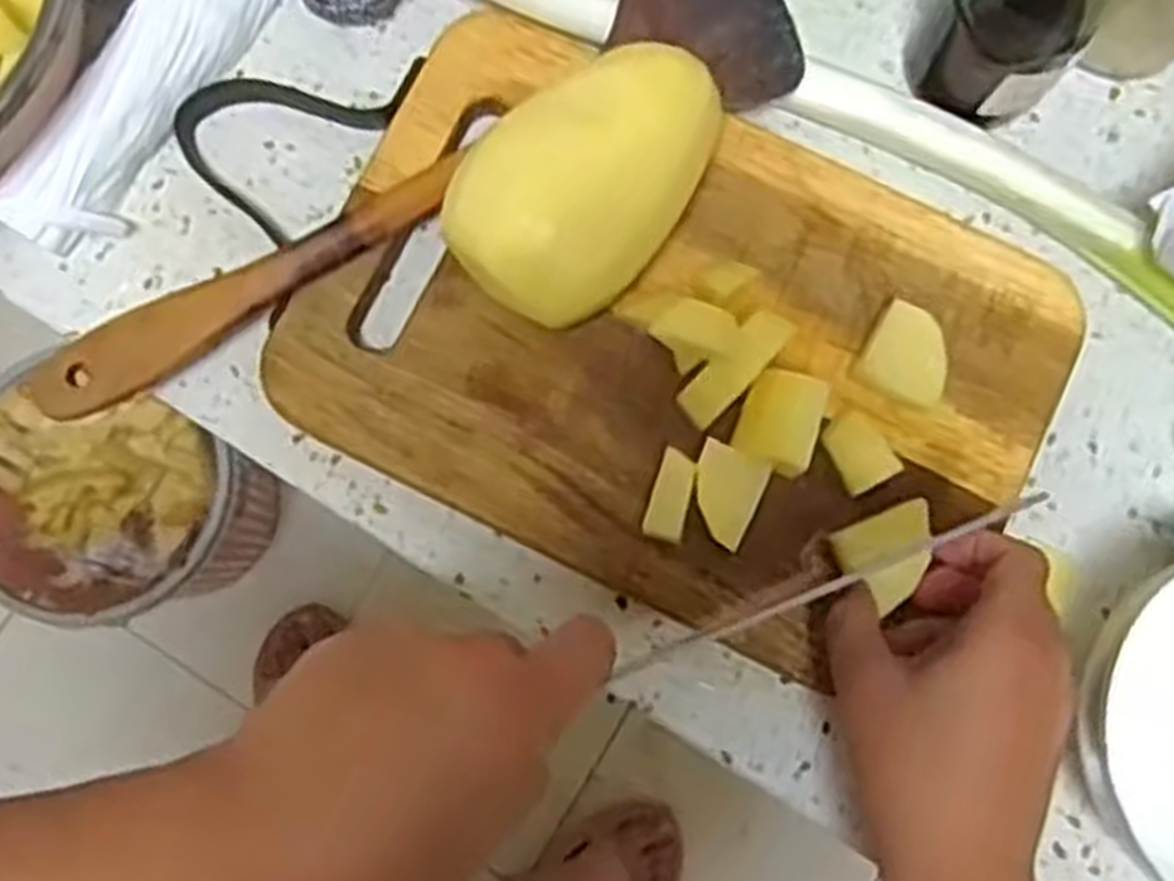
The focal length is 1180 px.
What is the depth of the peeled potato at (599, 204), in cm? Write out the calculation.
Endpoints: (479, 287), (703, 63)
Real size ≈ 12.3 cm
Apparent size = √((703 - 479)² + (287 - 63)²) = 317 px
Distance from the camera = focal length × real size / apparent size = 1180 × 12.3 / 317 = 45.8 cm
